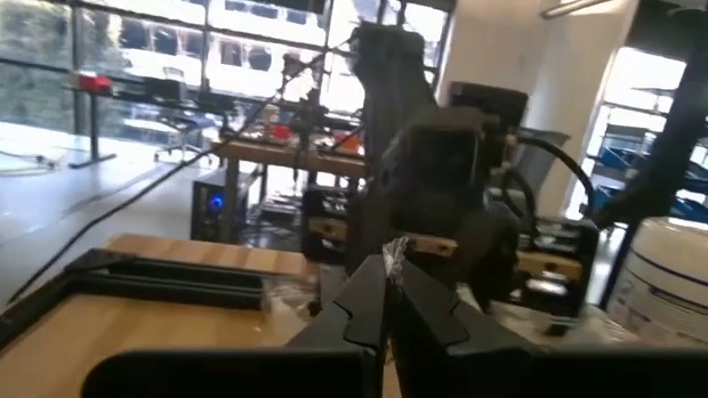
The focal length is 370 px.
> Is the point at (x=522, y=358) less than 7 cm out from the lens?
Yep
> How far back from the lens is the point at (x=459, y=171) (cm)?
23.8 cm
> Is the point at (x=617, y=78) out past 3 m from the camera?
Yep
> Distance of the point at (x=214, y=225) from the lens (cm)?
216.9 cm
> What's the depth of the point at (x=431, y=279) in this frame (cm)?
8.5 cm
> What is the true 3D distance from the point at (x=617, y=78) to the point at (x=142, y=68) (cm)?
517.8 cm
